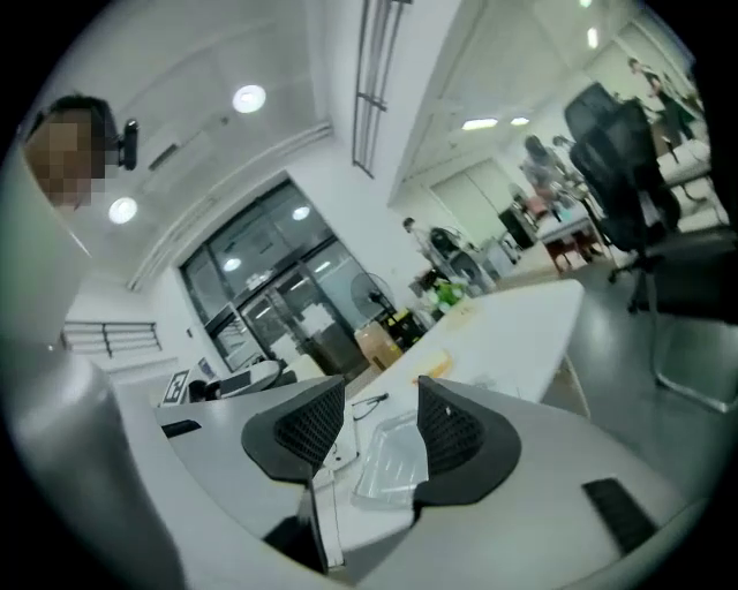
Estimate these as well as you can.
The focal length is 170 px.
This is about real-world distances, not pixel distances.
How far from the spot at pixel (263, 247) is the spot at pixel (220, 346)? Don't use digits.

two hundred twenty-six centimetres

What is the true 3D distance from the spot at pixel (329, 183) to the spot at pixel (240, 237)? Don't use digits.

two hundred twenty-six centimetres

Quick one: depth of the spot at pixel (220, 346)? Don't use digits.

two hundred seventy-nine centimetres

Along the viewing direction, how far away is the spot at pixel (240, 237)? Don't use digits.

three hundred fourteen centimetres

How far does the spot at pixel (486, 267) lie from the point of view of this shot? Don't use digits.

two hundred ninety-five centimetres

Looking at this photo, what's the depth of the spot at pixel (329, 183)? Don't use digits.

three hundred nineteen centimetres

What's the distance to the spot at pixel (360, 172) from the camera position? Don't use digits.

three hundred thirty centimetres

